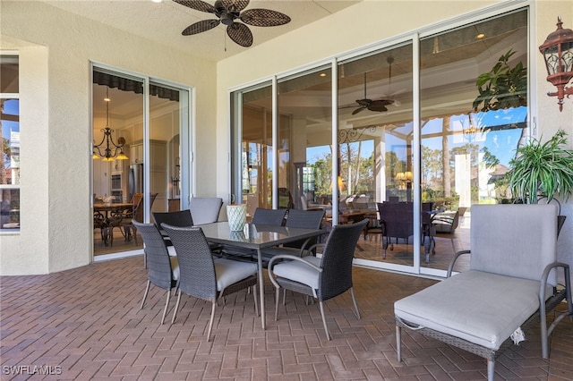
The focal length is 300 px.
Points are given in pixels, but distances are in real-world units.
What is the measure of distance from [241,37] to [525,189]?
133 inches

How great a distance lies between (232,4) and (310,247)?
2575 millimetres

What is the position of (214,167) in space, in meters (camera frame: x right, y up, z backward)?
(-1.51, 0.48, -6.36)

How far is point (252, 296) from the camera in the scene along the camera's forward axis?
3.22 meters

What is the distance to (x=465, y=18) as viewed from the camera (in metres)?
3.50

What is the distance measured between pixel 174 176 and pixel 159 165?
381 millimetres

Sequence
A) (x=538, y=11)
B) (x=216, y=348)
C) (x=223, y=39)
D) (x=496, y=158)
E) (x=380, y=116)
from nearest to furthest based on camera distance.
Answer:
(x=216, y=348) → (x=538, y=11) → (x=496, y=158) → (x=223, y=39) → (x=380, y=116)

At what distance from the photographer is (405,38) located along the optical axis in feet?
12.9

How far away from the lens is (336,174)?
4.73m

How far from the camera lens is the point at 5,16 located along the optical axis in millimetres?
3793

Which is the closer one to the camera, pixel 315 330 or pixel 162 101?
pixel 315 330

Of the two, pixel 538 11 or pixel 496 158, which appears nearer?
pixel 538 11

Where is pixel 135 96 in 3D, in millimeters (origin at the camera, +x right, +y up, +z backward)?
(-2737, 1713, -5512)

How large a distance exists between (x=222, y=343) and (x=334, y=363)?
821 mm

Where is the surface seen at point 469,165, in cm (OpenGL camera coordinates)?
(350, 47, -580)

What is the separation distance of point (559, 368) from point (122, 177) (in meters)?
7.63

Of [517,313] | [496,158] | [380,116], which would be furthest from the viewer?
[380,116]

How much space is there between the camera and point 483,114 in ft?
15.4

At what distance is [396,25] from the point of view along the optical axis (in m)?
3.91

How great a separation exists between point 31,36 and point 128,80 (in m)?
1.34

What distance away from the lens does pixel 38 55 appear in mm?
4121

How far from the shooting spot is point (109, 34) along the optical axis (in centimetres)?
475

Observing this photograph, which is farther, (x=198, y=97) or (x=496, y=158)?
(x=198, y=97)
